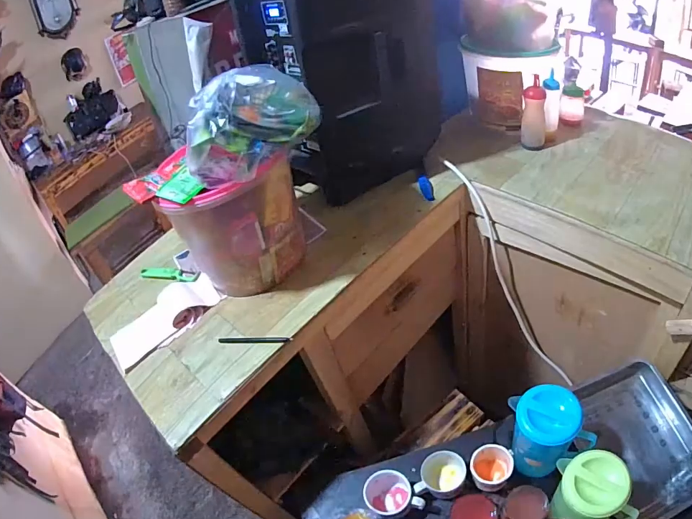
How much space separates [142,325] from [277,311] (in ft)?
0.93

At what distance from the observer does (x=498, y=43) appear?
867 millimetres

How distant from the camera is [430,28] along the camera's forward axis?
2.556ft

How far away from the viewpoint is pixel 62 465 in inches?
54.41

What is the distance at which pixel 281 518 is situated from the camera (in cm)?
78.6

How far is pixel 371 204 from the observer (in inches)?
36.17

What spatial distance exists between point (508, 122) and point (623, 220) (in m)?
0.37

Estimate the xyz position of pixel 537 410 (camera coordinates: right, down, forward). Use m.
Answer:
(0.295, 0.237, 0.618)

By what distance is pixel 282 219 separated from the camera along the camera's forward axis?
0.75 meters

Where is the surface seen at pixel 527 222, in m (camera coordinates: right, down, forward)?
(0.364, -0.080, 0.844)

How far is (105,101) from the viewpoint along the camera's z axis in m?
2.85

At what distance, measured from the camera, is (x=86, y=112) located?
2825mm

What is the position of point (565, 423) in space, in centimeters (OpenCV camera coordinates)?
(33.6, 25.5, 59.2)

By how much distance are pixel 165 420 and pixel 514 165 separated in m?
0.88

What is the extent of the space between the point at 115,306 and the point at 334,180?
0.55 m

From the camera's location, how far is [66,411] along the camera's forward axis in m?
1.84

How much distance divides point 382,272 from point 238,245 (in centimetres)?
27.0
